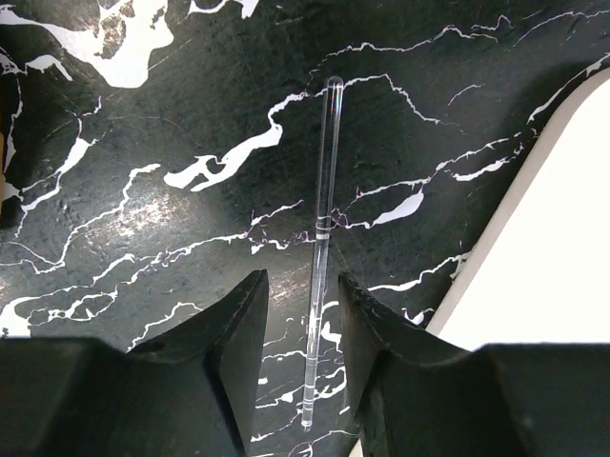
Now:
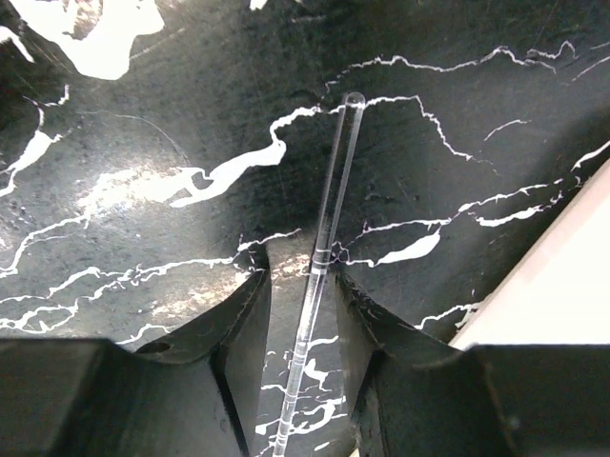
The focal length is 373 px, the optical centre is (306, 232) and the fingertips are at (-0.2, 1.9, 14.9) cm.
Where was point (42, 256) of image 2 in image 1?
[85, 248]
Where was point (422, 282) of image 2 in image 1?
[414, 238]
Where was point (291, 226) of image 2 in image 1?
[294, 198]
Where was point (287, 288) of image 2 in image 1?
[297, 254]
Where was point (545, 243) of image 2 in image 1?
[514, 192]
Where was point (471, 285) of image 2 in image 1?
[458, 236]
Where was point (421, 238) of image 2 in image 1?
[408, 197]
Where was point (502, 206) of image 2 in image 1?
[473, 161]
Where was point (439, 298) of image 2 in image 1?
[432, 252]
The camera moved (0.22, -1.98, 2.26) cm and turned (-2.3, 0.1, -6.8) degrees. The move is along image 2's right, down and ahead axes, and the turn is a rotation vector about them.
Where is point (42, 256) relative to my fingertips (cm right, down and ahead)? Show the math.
Match in image 1: (85, 248)
Lens distortion: small
With the camera's turn undone = (85, 248) rotated by (2.3, -0.1, 6.8) degrees = (85, 207)
Disparity in y = 207 - 256 = -49 px
Pixels from centre = 207 - 232 = -25 px
Depth = (focal length · move down - pixels from centre · move ahead) / disparity = (373 · (-1.98) - (-25) · 2.26) / (-49) = (-738.54 - (-56.5)) / (-49) = -682.04 / (-49) = 13.9 cm
Right of the camera ≈ -10.0 cm
Down from the camera ≈ 0.9 cm
Offset = (right, down, depth) - fingertips = (-10.0, 0.9, 13.9) - (-0.2, 1.9, 14.9) = (-9.8, -1.0, -1.0) cm
Would the fingertips close on that exact spot? no
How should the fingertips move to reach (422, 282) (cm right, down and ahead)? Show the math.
Match in image 1: (414, 238)
Lens distortion: small
With the camera's turn undone = (414, 238) rotated by (2.3, -0.1, 6.8) degrees = (413, 236)
Disparity in y = 236 - 282 = -46 px
Pixels from centre = 236 - 232 = 4 px
Depth = (focal length · move down - pixels from centre · move ahead) / disparity = (373 · (-1.98) - 4 · 2.26) / (-46) = (-738.54 - 9.04) / (-46) = -747.58 / (-46) = 16.3 cm
Right of the camera = (x - centre x) · depth / focal length = (422 - 306) · 16.3 / 373 = 5.1 cm
Down from the camera = (y - centre y) · depth / focal length = (282 - 232) · 16.3 / 373 = 2.2 cm
Offset = (right, down, depth) - fingertips = (5.1, 2.2, 16.3) - (-0.2, 1.9, 14.9) = (5.3, 0.3, 1.4) cm
Would the fingertips close on that exact spot? no
